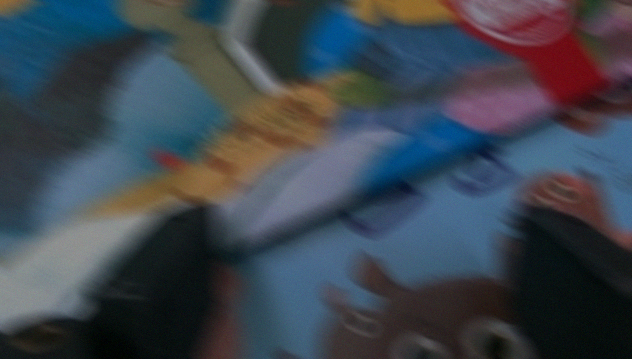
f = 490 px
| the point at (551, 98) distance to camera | 5 inches |
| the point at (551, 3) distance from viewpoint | 5 inches |
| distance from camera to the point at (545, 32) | 5 inches |
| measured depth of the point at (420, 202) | 5 inches |
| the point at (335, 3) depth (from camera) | 5 inches |
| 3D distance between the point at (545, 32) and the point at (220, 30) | 3 inches |
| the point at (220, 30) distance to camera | 5 inches |
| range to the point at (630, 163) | 5 inches |
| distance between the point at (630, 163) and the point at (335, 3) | 3 inches |
